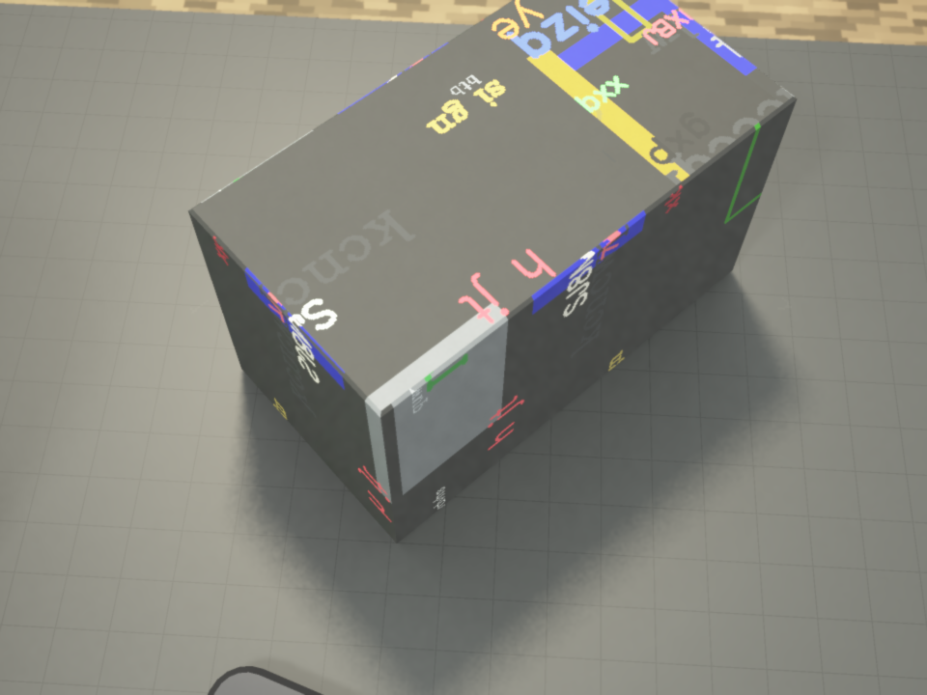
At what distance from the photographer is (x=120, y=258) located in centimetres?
34.2

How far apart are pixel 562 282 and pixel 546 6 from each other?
0.255ft

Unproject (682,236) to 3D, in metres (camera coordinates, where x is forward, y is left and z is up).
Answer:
(0.287, -0.053, 0.027)

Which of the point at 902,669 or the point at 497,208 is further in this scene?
the point at 902,669

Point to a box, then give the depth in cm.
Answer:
[489,236], 25.5 cm

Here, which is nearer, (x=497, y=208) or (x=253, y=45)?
(x=497, y=208)

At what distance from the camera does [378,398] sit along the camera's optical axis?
9.30 inches

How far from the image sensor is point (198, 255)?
34.2cm

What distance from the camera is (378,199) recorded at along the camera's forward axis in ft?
0.852

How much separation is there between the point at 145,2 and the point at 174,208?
4.268 ft

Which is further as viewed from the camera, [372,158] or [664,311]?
[664,311]

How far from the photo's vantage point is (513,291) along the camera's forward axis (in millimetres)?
248

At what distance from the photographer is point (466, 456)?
289 millimetres

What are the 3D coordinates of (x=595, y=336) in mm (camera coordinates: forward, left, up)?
(294, -33, 3)

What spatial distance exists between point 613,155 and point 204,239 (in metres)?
0.093

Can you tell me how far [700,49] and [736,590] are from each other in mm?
132

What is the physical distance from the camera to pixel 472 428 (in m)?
0.278

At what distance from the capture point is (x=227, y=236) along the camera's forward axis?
0.836ft
